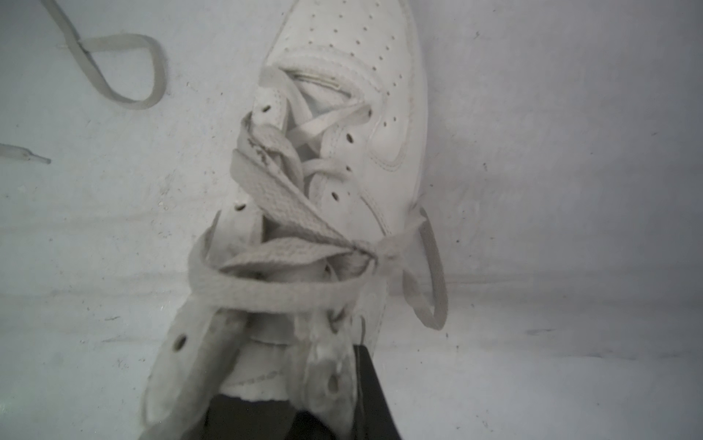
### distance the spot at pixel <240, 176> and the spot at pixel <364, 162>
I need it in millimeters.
49 millimeters

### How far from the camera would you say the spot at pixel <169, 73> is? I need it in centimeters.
18.2 centimeters

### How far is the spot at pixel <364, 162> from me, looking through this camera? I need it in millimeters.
103 millimeters

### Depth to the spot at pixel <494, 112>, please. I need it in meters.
0.156 meters

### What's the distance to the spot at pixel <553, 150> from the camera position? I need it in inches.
6.0 inches

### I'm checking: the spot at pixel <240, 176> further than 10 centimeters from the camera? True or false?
false

